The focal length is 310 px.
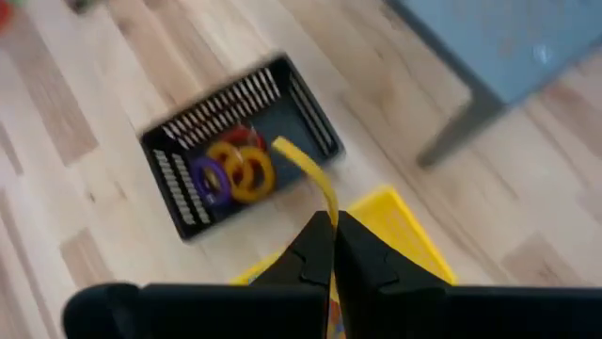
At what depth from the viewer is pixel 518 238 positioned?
27.1cm

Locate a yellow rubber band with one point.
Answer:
(315,174)

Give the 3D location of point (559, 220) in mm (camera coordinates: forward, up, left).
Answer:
(269, -45, -230)

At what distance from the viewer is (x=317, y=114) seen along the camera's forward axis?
0.269 metres

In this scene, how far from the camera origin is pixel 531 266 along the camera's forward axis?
0.868 feet

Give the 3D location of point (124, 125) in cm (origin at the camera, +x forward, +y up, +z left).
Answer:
(34.4, 5.1, 20.0)

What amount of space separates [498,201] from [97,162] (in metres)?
0.415

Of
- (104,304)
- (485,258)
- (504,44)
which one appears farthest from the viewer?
(485,258)

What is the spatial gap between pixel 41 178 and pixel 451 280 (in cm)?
42.7

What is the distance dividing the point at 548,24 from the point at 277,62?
0.642 feet

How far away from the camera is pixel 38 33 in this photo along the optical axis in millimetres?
387

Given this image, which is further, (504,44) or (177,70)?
(177,70)

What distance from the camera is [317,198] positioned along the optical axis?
0.985ft

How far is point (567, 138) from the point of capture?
0.283 m

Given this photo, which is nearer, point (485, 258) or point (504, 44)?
point (504, 44)

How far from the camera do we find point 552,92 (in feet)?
0.961

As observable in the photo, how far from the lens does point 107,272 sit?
0.310m

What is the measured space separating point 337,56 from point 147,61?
0.730 ft
